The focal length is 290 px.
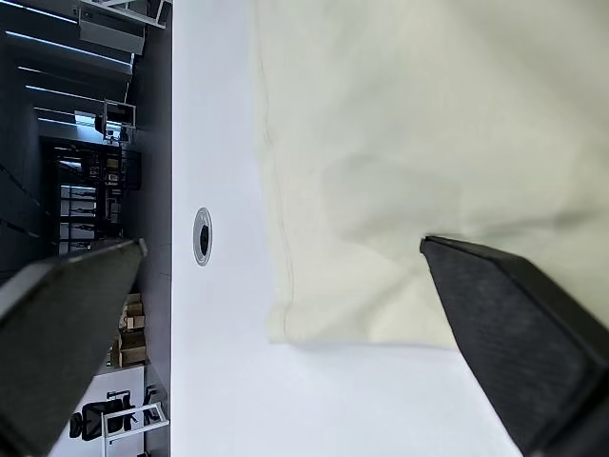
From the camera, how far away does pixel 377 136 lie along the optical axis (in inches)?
4.74

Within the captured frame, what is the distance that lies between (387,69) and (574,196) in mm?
82

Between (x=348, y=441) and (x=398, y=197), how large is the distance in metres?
0.12

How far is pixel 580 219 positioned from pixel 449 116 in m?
0.05

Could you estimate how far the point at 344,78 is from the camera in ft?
0.46

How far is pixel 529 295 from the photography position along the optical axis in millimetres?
54

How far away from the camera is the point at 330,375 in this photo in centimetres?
14.8

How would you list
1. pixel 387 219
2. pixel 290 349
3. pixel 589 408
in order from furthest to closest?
pixel 290 349 > pixel 387 219 > pixel 589 408

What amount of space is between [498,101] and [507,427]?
0.272ft

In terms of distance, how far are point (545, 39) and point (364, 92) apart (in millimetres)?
67

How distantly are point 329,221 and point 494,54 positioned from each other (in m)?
0.09

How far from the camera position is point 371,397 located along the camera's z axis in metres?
0.12

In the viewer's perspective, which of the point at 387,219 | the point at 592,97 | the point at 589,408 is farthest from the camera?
the point at 387,219

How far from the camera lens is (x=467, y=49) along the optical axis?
9.0 cm

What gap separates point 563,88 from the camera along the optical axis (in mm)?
70

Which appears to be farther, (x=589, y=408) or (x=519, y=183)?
(x=519, y=183)

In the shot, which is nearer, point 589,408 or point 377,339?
point 589,408

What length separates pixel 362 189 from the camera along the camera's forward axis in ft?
0.41

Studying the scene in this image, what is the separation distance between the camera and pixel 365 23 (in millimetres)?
130

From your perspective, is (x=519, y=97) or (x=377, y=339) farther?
(x=377, y=339)

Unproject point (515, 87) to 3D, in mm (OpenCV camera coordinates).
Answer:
(59, -42, 79)

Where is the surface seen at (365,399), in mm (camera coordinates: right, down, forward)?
(28, 71, 128)

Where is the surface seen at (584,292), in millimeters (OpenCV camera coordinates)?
(64, 12, 65)
